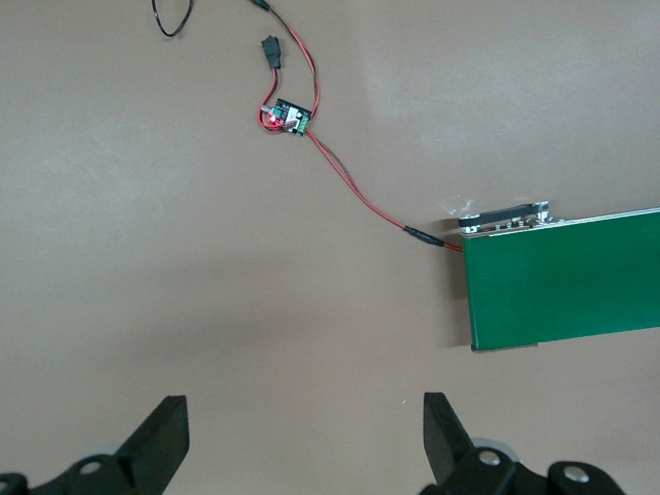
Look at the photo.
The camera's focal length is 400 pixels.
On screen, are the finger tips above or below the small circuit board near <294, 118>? below
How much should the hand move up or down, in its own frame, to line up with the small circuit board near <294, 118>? 0.207 m up
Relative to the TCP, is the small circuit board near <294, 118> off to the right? no
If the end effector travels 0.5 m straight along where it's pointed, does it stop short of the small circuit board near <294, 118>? no
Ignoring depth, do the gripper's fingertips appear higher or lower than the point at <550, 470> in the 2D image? higher
